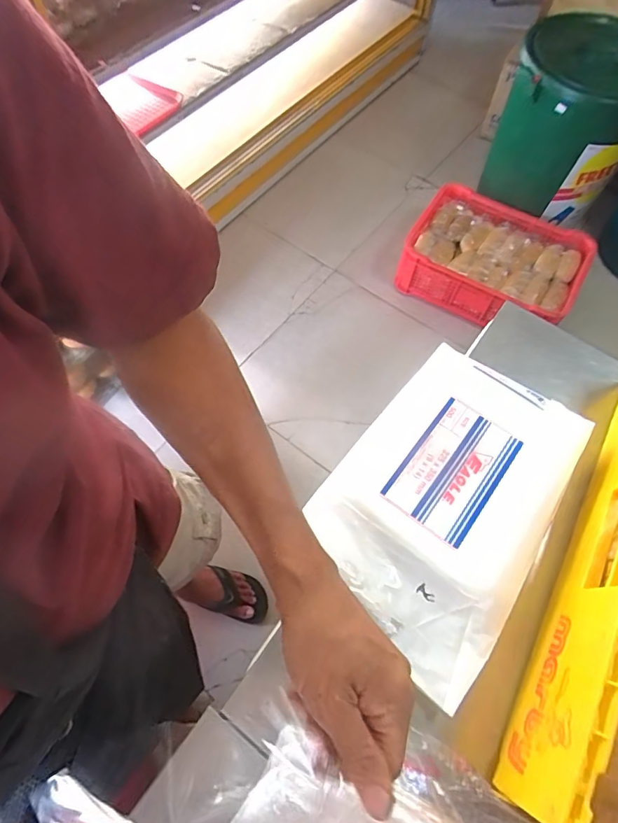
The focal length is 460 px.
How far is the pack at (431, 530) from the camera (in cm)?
49.7
